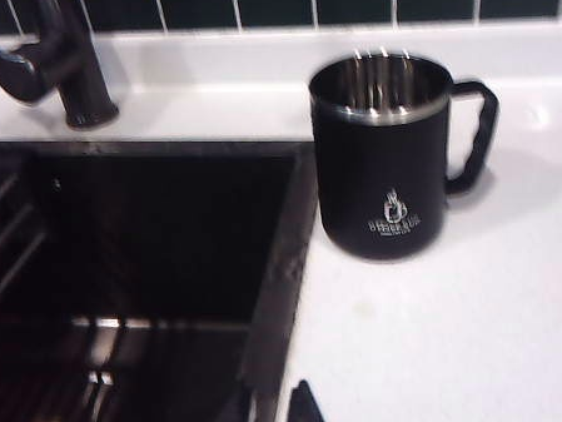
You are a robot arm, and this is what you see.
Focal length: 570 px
Query: Point to a handle, then give the depth in centimetres.
Result: (480,138), 36 cm
Query: depth from camera for the point at (20,266)
Measure in centimetres. No need to be exact. Digits only.
Result: 52
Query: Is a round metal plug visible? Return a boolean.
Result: false
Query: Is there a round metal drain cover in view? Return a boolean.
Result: false
